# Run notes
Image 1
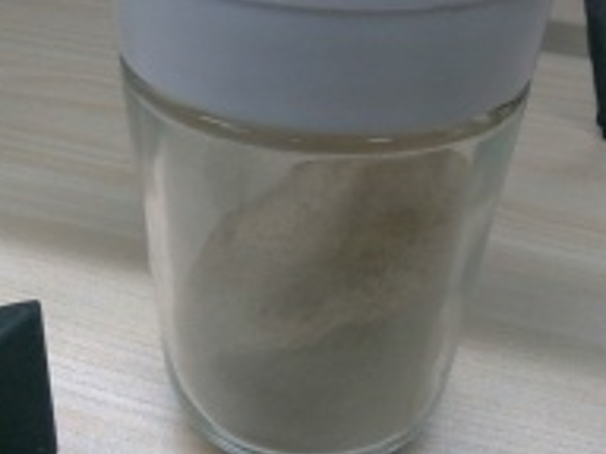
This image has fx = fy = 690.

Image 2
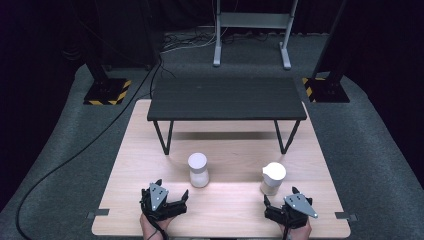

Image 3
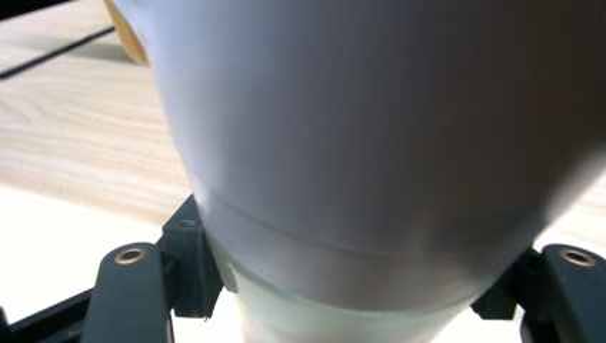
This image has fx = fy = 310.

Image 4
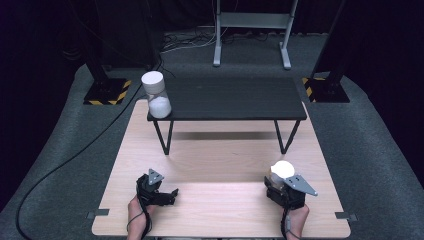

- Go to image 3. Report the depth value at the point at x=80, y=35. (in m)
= 0.390
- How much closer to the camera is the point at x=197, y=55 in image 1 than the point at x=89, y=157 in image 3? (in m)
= 0.083
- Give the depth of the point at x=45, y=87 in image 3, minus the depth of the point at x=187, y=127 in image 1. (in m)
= 0.148
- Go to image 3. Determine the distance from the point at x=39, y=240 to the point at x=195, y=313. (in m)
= 0.142
